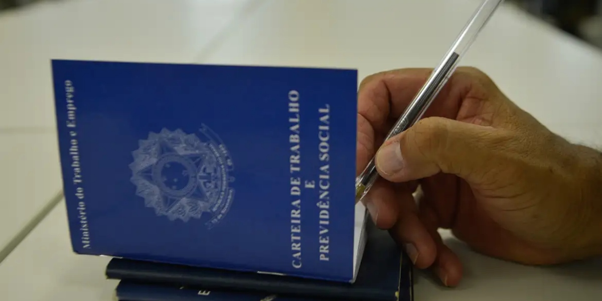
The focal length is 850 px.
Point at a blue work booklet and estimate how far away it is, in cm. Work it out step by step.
Location: (213, 166)
Edges: (59, 137), (352, 190)
Size in pixels = √((352 − 59)² + (190 − 137)²) = 298 px
Physical size ≈ 13.3 cm
Depth = focal length × physical size / size in pixels = 850 × 13.3 / 298 = 37.9 cm
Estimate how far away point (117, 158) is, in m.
0.389
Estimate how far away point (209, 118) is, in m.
0.373
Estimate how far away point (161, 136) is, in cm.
38.0
